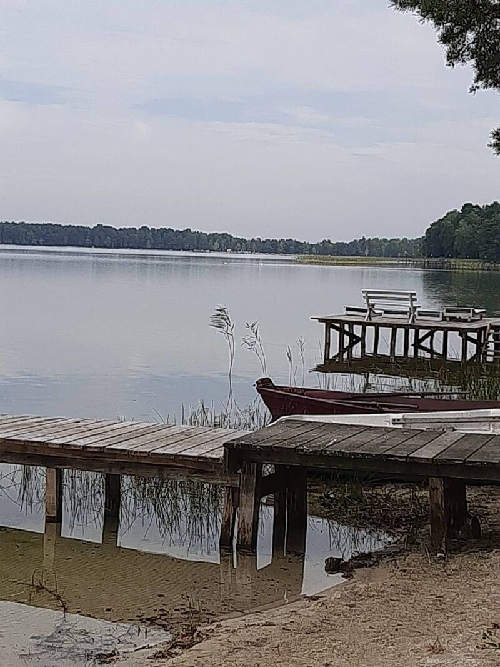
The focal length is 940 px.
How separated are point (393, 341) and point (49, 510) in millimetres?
18184

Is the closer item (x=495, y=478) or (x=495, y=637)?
(x=495, y=637)

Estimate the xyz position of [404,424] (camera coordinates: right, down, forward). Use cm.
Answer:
(135, 79, 819)

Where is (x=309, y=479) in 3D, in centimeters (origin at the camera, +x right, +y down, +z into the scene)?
(60, 148, 948)

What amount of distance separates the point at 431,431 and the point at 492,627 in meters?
3.01

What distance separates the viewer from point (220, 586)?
22.5 ft

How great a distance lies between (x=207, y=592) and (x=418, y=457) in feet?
5.89

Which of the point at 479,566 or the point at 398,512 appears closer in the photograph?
the point at 479,566

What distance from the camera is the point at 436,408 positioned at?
33.3ft

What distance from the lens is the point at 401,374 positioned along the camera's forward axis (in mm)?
21828

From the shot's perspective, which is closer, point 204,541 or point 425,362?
point 204,541

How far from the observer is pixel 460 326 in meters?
23.6

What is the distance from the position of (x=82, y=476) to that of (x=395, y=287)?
169ft

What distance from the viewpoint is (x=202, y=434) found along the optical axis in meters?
8.28

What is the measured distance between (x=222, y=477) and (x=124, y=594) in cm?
115

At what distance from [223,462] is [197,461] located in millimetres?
222

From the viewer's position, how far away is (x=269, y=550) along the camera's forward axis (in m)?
7.71

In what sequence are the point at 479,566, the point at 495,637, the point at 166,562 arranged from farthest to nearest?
the point at 166,562
the point at 479,566
the point at 495,637

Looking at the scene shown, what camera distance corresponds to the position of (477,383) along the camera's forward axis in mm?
16547

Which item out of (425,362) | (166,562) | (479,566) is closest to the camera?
(479,566)

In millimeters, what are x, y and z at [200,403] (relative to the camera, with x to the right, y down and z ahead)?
(-918, 1293, 17328)

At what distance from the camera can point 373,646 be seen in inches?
190

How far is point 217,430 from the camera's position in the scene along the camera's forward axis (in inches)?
338
